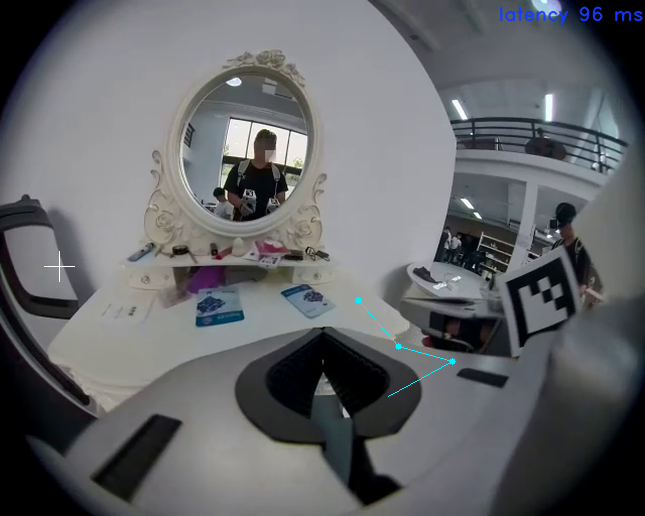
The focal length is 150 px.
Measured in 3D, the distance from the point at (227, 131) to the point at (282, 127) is 19 cm.
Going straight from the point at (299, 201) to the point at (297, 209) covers 3 cm.
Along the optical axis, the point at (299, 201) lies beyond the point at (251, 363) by 48 cm.
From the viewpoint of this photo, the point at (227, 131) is 37 cm away.
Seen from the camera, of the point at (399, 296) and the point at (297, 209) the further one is the point at (399, 296).
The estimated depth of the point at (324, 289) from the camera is 53 cm.
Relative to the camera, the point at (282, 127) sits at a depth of 44 cm.
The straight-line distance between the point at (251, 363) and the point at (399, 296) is 139 cm.
